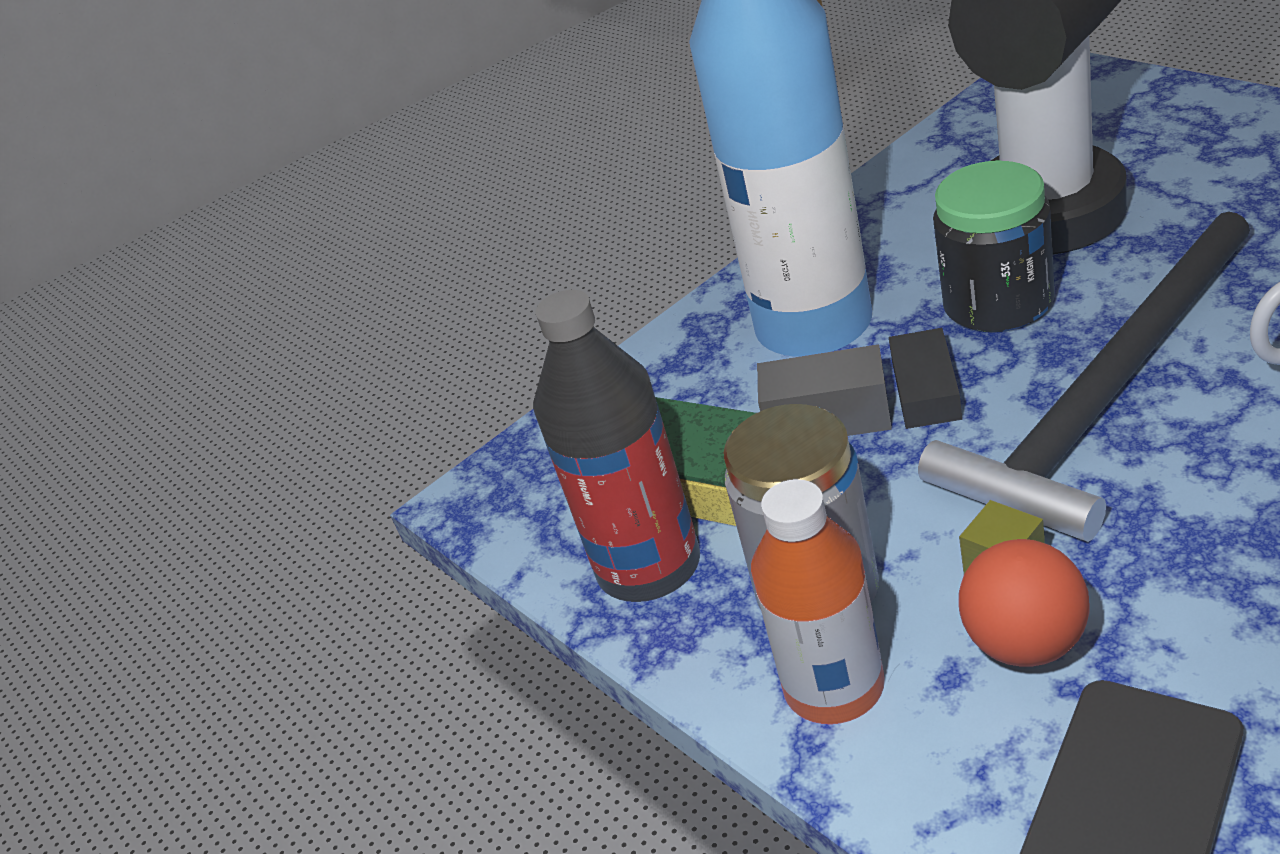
gripper aperture needed for the bottle at (612, 456)?
Options: 19mm | 35mm | 66mm
66mm
Judging by the image, how wide do you think the block at (925, 378) is?
Options: 17mm | 37mm | 8mm
37mm
I'm trying to figure out if the bottle at (612, 456) or the block at (925, 378) is closer to the camera. Which?
Options: the bottle | the block
the bottle
